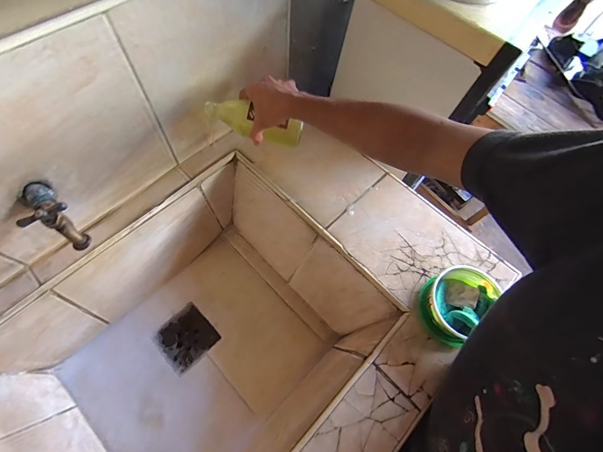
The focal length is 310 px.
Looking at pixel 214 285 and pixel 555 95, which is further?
pixel 555 95

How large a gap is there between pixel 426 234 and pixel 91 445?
2.331ft

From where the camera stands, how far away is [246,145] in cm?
64.1

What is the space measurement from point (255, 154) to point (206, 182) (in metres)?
0.12

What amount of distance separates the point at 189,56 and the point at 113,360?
0.59 metres

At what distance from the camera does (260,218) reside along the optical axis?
26.62 inches

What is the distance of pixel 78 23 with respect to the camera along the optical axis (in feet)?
1.14

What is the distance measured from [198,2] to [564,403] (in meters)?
0.60

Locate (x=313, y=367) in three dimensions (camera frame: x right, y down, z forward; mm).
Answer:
(25, 290, 627)

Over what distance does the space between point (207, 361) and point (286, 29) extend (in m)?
0.68

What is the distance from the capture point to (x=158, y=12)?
0.40 metres

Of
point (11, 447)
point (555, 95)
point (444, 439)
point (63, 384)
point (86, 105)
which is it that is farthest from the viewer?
point (555, 95)

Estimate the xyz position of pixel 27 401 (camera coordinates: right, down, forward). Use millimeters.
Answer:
(-471, 301, 527)

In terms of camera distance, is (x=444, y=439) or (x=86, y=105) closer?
(x=444, y=439)

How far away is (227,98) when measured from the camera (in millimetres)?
587

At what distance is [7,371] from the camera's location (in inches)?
21.00

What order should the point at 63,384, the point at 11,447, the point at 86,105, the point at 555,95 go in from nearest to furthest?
the point at 86,105 < the point at 11,447 < the point at 63,384 < the point at 555,95

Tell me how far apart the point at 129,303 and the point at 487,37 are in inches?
32.03

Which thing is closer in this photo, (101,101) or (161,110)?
(101,101)

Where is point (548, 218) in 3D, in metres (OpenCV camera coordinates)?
(0.195, -0.006, 0.242)

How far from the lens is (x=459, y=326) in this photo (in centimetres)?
46.9

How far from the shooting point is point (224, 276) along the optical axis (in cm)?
71.4

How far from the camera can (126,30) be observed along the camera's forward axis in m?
0.39
